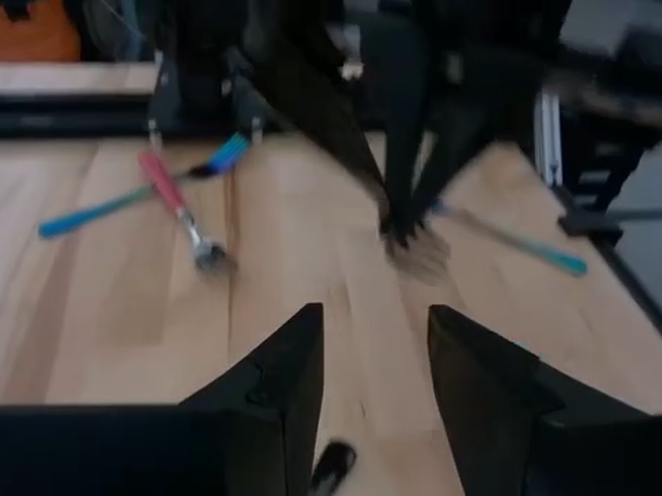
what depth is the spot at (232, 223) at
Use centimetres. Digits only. 40.5
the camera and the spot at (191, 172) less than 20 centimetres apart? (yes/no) no
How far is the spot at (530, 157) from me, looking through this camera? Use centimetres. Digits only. 51.1
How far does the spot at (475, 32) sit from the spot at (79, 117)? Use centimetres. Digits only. 46.2
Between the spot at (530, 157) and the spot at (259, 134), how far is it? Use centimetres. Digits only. 31.1
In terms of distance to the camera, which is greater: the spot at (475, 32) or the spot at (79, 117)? spot at (79, 117)
